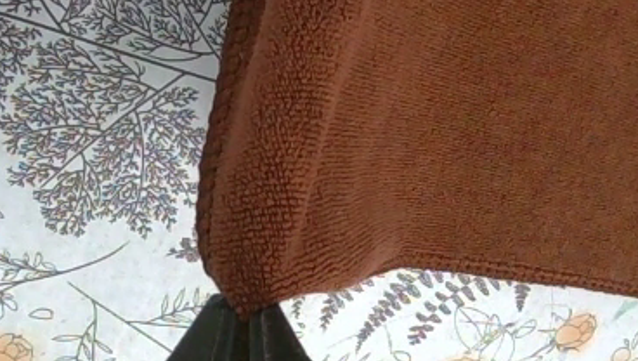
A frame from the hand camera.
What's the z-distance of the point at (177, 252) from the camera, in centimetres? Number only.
23.1
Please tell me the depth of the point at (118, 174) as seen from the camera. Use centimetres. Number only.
21.4
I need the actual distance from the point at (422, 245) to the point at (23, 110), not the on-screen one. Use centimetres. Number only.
13.2
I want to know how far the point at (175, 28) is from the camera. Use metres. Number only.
0.204
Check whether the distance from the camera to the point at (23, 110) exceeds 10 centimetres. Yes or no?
yes
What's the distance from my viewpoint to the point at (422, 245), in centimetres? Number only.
24.9
